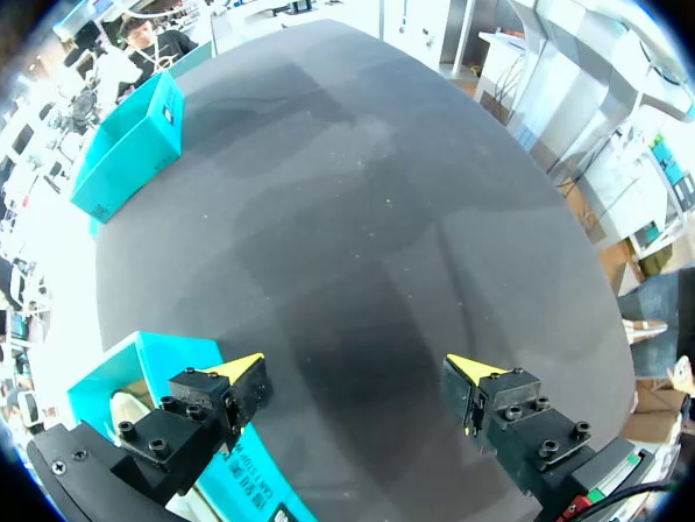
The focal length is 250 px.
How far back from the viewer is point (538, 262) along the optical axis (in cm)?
29.6

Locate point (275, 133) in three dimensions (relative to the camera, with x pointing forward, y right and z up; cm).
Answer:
(40.7, -13.7, 24.0)

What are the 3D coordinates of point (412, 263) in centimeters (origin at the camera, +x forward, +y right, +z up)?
(31.0, 8.4, -0.4)

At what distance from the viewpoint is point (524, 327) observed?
26.9 centimetres

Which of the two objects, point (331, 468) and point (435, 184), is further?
point (435, 184)

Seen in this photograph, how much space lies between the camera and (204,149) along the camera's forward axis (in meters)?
0.42

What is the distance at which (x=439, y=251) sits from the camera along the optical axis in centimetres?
31.3

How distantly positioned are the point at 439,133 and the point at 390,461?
20.50 inches

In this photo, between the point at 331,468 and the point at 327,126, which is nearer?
the point at 331,468

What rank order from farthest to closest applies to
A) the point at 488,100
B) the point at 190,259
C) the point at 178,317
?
the point at 488,100, the point at 190,259, the point at 178,317

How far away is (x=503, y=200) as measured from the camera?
332 mm

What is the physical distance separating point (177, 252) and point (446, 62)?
250.2cm

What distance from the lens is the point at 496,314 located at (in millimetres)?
280

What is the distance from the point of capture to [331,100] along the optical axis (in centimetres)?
43.0

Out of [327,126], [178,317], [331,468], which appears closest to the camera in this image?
[331,468]

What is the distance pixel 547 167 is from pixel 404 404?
858 millimetres

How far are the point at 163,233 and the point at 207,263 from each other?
0.460 ft

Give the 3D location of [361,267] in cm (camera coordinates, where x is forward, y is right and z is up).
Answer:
(31.3, 1.8, -0.8)

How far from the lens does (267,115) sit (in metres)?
0.43

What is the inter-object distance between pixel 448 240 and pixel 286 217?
0.23 meters

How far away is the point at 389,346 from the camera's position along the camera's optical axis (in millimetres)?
280

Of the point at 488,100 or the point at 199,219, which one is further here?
the point at 488,100

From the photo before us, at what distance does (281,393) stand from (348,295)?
153 millimetres
